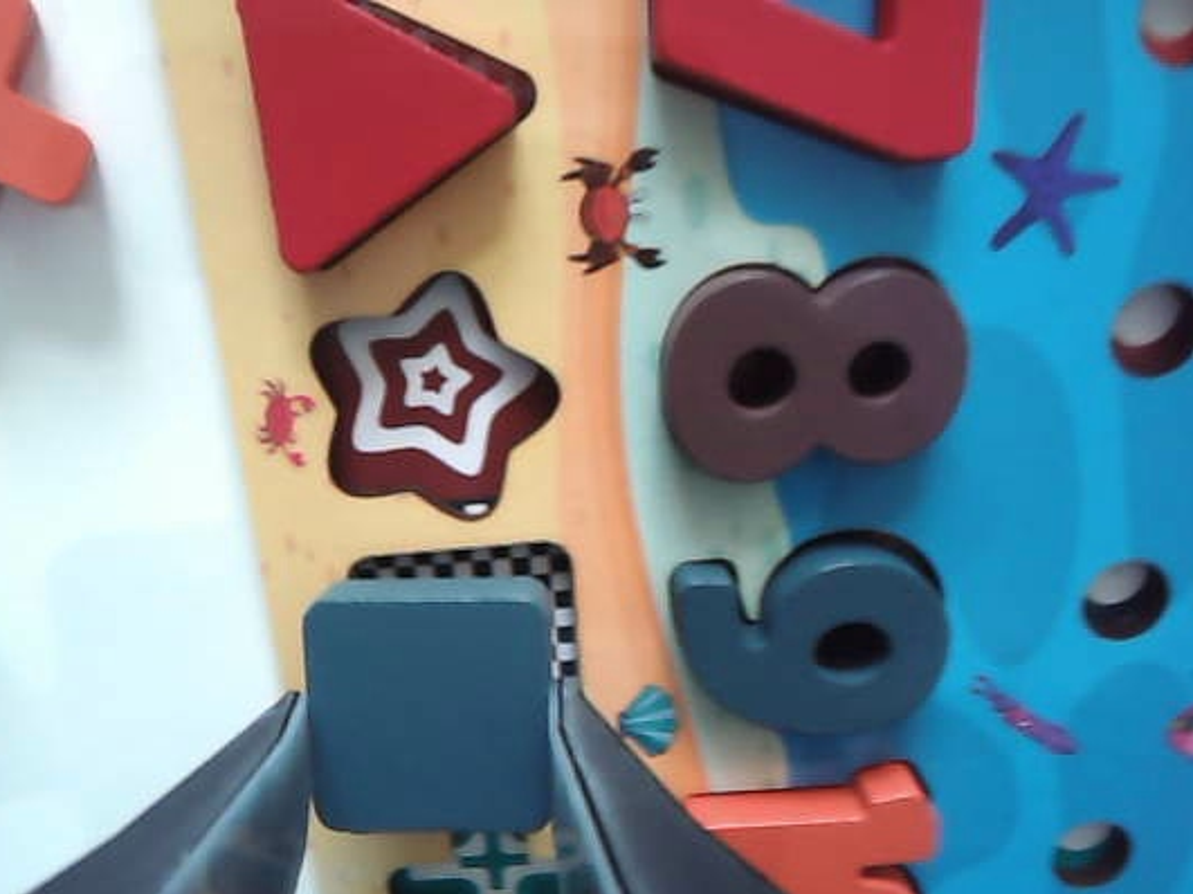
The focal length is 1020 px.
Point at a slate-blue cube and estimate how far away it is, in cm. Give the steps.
Location: (427, 672)
Opposite edges: (427, 581), (432, 830)
Size in pixels = sqrt((432 - 427)^2 + (830 - 581)^2) = 249 px
Physical size ≈ 2.9 cm
Depth = focal length * physical size / size in pixels = 1020 * 2.9 / 249 = 11.9 cm
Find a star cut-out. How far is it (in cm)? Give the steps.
Location: (434, 443)
Opposite edges: (329, 455), (534, 361)
Size in pixels = sqrt((534 - 329)^2 + (455 - 361)^2) = 226 px
Physical size ≈ 3.4 cm
Depth = focal length * physical size / size in pixels = 1020 * 3.4 / 226 = 15.3 cm
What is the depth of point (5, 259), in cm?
14.5
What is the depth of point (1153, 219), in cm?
13.7
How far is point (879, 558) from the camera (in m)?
0.147
